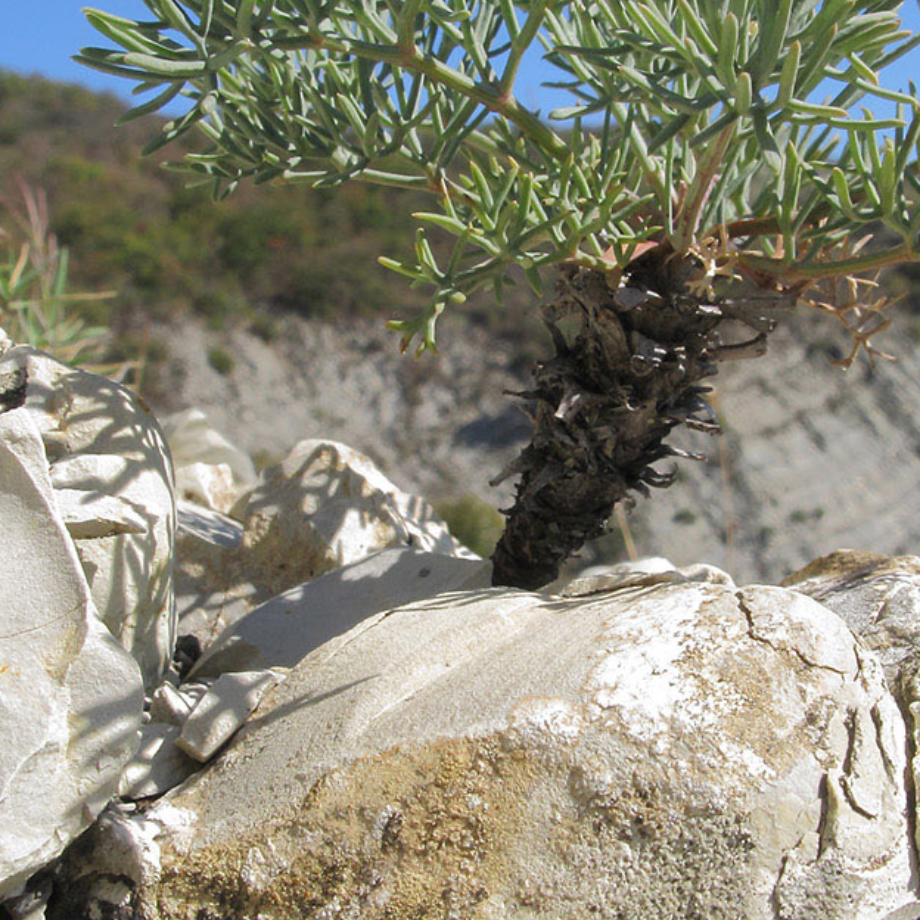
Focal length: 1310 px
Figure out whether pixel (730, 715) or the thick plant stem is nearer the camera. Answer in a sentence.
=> Weighing the thick plant stem against pixel (730, 715) for camera distance, the nearer is pixel (730, 715).
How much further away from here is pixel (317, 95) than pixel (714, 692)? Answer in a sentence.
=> Pixel (317, 95) sits deeper in the scene than pixel (714, 692), by 5.3cm.
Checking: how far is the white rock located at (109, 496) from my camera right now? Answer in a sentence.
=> Measured from the camera, the white rock located at (109, 496) is 25.1cm away.
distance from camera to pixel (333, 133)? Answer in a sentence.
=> From where the picture was taken, pixel (333, 133) is about 26.5cm away.
